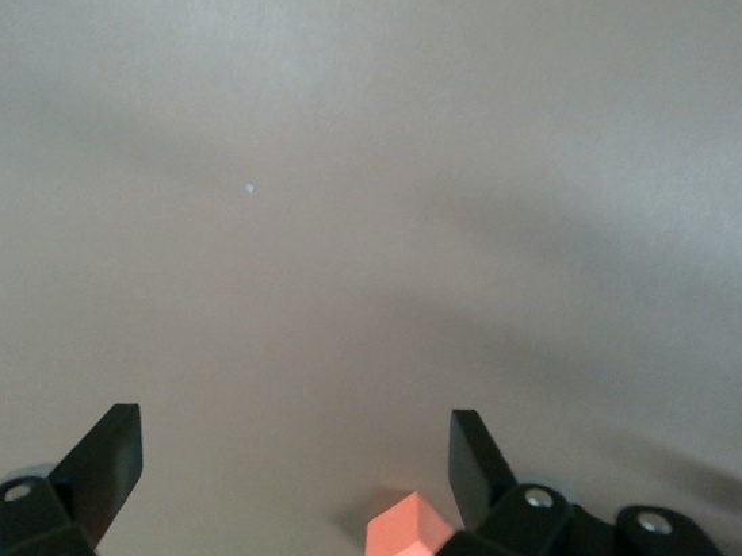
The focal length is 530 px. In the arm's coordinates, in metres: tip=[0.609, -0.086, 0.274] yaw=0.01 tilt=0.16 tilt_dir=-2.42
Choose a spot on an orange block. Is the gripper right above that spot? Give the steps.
Orange block: at (410, 529)
Spot straight below the gripper: (358, 247)
Error right in the picture ≈ 0.046 m
Error up in the picture ≈ -0.237 m
Picture right, in the arm's axes = (cos(yaw), sin(yaw)) = (cos(0.01), sin(0.01)) = (1.000, 0.010)
Picture up, in the arm's axes = (-sin(yaw), cos(yaw)) = (-0.010, 1.000)
Move = error right × picture right + error up × picture up = 0.046 × (1.000, 0.010) + (-0.237) × (-0.010, 1.000) = (0.048, -0.237) m
Goal = tip + move = (0.609, -0.086) + (0.048, -0.237) = (0.657, -0.323) m
Length of the move = √(0.048² + (-0.237)²) = 0.242 m
Lined up (within 0.02 m)? 0.242 ≥ 0.02, so no
